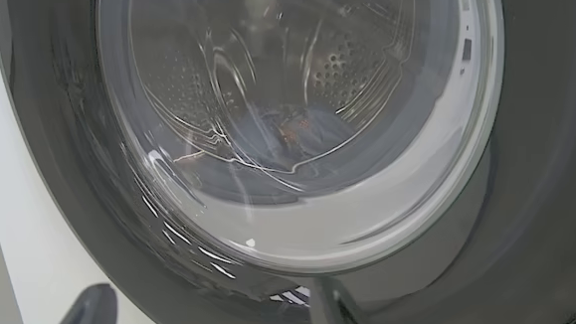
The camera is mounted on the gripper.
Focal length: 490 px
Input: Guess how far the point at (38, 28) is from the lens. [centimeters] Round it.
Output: 37
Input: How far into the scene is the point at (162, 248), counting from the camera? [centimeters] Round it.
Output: 45
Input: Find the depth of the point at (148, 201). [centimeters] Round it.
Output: 45
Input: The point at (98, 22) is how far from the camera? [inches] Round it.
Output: 16
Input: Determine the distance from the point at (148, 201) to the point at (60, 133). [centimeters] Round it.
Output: 10
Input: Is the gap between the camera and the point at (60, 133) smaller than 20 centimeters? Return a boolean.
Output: false
